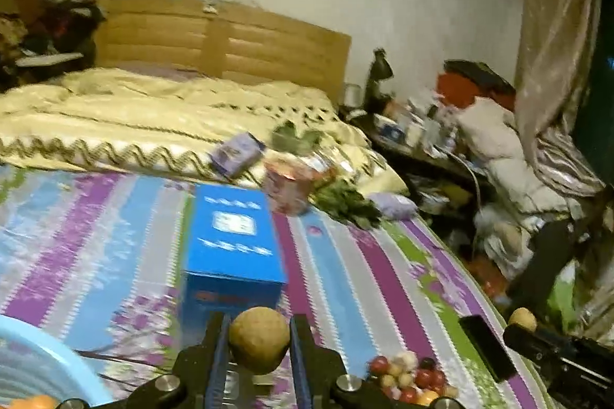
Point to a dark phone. (488, 353)
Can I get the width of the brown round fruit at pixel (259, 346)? 22 millimeters
